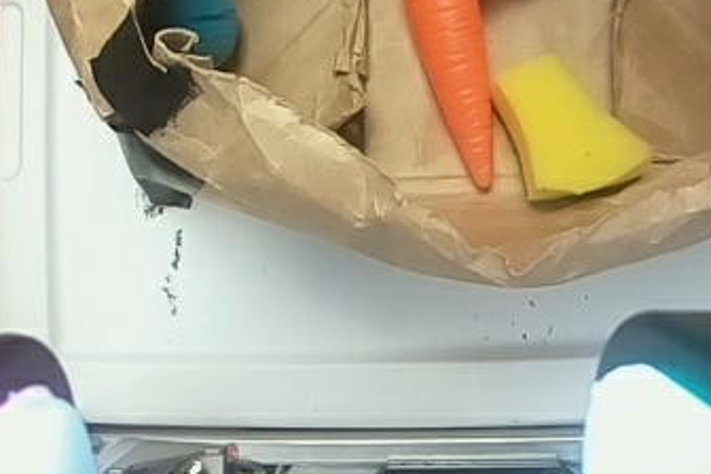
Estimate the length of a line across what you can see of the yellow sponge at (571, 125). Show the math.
Actual span: about 5.3 cm
Edge pixels: (545, 55), (596, 190)
Span in pixels = sqrt((596 - 545)^2 + (190 - 55)^2) = 144 px
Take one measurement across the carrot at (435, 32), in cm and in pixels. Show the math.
Actual span: about 2.8 cm
Edge pixels: (410, 37), (481, 24)
Span in pixels = sqrt((481 - 410)^2 + (37 - 24)^2) = 72 px
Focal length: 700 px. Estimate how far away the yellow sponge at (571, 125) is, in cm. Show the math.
Distance = focal length * actual span / span in pixels = 700 * 5.3 / 144 = 25.8 cm
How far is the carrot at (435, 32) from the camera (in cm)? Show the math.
Distance = focal length * actual span / span in pixels = 700 * 2.8 / 72 = 27.2 cm
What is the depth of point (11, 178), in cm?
31.3
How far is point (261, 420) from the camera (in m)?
0.281
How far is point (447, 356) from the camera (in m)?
0.271
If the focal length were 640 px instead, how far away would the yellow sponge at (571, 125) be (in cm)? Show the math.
Distance = focal length * actual span / span in pixels = 640 * 5.3 / 144 = 23.6 cm
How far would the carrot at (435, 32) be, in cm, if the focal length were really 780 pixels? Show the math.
Distance = focal length * actual span / span in pixels = 780 * 2.8 / 72 = 30.3 cm
